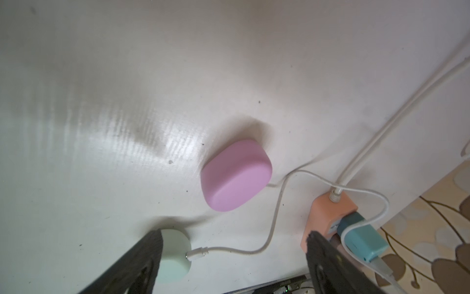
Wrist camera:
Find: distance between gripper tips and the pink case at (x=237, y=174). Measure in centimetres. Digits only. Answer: 3.9
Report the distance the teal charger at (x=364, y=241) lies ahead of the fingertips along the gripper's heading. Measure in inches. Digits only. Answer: 2.6
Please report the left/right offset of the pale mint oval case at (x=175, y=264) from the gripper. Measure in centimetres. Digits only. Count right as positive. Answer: -5.4
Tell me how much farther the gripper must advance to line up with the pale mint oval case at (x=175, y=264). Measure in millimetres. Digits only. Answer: 26
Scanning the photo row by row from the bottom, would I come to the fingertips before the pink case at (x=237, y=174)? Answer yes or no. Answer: yes
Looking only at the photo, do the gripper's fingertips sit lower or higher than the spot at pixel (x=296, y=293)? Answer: higher
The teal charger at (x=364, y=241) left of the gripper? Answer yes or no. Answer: no
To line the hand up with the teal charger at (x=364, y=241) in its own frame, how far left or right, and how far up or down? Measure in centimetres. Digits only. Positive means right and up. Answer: [15.7, -9.6]
